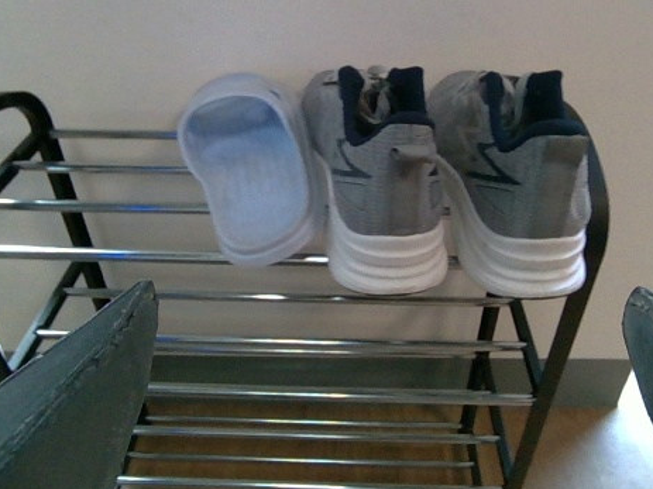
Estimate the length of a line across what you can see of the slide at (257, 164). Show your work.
Real size: about 8.8 cm
Opposite edges: (201, 188), (308, 144)
Size in pixels = sqrt((308 - 201)^2 + (188 - 144)^2) = 116 px
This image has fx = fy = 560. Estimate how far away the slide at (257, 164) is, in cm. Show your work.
Distance = focal length * real size / size in pixels = 560 * 8.8 / 116 = 42.5 cm
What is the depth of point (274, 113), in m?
0.477
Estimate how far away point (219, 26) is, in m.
0.518
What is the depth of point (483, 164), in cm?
35.7
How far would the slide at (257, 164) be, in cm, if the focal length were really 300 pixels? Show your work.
Distance = focal length * real size / size in pixels = 300 * 8.8 / 116 = 22.8 cm
